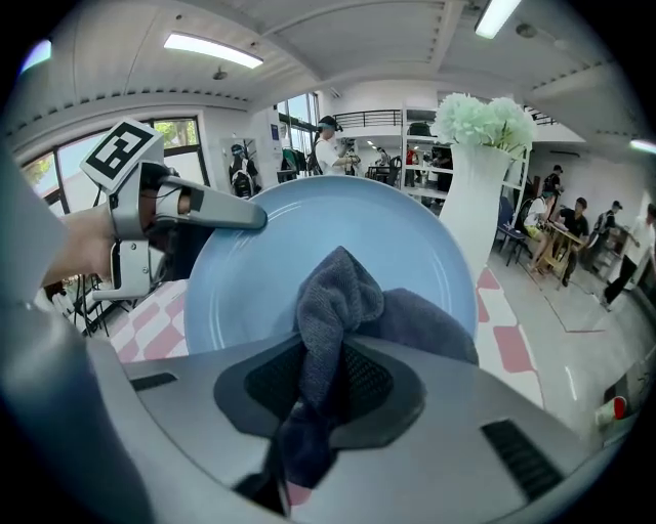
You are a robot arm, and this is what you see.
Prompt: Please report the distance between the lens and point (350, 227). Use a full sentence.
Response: The camera is separated from point (350, 227) by 0.6 ft.

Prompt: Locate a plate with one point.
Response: (256, 275)

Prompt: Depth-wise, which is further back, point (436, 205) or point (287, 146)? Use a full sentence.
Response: As for point (436, 205) and point (287, 146), the farther away is point (287, 146).

